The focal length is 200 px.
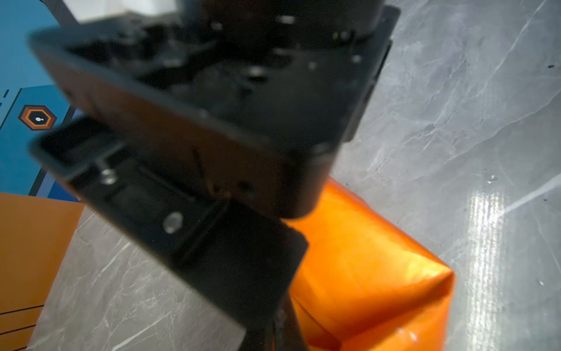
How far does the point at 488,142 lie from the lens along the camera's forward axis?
18.0 centimetres

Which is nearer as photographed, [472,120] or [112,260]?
[472,120]

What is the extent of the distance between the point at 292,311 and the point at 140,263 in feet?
1.118

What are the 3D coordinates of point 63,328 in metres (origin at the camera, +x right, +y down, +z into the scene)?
(-0.371, 0.259, 0.347)

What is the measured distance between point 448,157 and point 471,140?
0.078ft

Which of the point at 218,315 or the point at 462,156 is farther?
the point at 218,315

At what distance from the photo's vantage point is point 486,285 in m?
0.157

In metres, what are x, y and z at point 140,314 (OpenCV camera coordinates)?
(-0.193, 0.194, 0.287)

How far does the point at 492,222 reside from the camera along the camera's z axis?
0.165m

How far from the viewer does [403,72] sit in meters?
0.228

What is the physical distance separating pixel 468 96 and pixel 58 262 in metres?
0.737

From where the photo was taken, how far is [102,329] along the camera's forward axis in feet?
1.013

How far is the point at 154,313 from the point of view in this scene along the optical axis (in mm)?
278

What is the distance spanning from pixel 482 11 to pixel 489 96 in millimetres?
98

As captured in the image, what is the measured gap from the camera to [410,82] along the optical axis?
0.221 metres

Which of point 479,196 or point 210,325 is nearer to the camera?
point 479,196

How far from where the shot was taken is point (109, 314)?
0.312 metres
